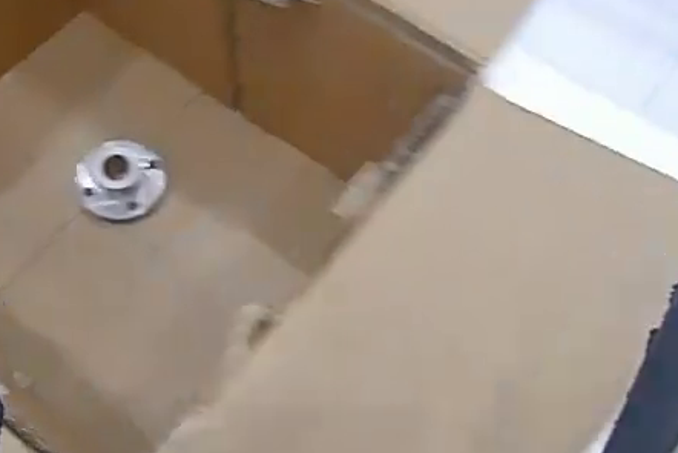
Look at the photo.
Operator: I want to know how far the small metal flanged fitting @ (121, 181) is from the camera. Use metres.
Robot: 0.455 meters
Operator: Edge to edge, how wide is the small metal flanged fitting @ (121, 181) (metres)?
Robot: 0.055 meters
